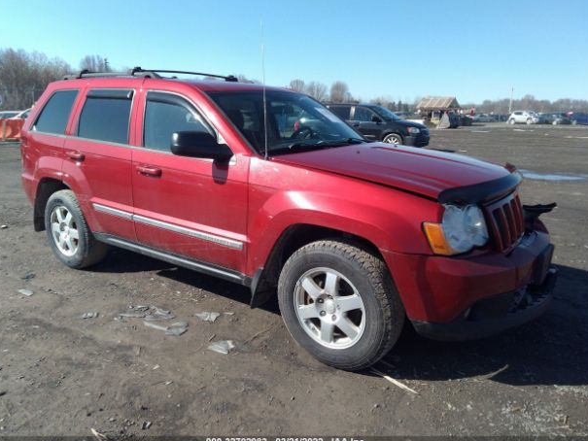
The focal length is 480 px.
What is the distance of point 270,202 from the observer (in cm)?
327

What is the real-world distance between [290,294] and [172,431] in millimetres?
1134

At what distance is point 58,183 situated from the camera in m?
5.13

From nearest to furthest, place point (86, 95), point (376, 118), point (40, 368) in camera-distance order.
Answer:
1. point (40, 368)
2. point (86, 95)
3. point (376, 118)

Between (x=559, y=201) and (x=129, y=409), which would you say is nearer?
(x=129, y=409)

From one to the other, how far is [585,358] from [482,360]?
27.7 inches

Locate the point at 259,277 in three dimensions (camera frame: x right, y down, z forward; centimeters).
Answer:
(-25, 41, 341)

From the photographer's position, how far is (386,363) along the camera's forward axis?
324 centimetres

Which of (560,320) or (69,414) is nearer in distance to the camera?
(69,414)

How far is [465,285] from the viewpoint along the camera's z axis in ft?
8.84

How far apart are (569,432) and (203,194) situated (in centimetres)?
275

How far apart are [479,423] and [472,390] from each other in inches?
12.0

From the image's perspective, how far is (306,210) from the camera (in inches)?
121

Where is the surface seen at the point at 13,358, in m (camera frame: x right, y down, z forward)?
(-1.93, 0.95, 3.27)

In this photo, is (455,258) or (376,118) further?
(376,118)

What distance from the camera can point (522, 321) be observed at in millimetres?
2996

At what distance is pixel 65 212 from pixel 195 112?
213 centimetres

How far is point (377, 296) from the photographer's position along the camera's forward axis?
2867mm

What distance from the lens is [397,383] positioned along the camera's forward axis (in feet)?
9.89

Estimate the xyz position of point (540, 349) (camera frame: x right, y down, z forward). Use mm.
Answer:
(1743, 909, 3393)

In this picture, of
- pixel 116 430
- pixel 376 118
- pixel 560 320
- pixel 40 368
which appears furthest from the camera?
pixel 376 118

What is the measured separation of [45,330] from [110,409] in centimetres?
130

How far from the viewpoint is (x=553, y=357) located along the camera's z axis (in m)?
3.28
